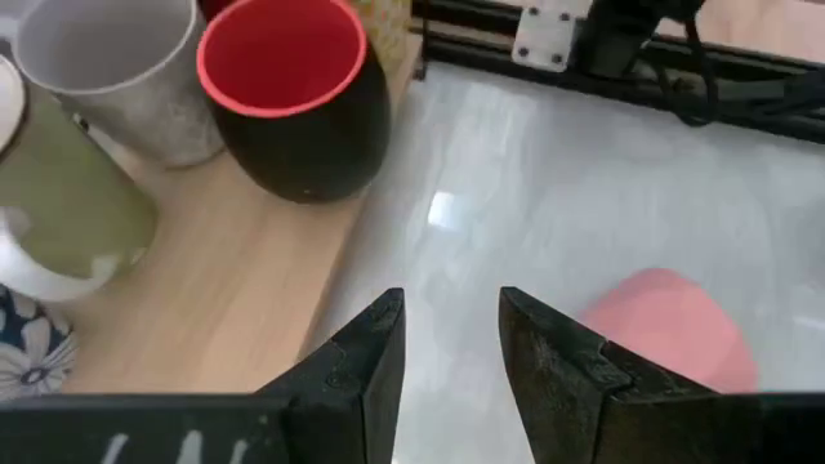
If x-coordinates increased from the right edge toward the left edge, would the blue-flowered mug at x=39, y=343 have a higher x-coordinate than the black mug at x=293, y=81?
yes

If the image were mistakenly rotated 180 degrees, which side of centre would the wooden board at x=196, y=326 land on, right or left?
right

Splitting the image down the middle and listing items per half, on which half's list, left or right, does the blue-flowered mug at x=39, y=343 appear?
left

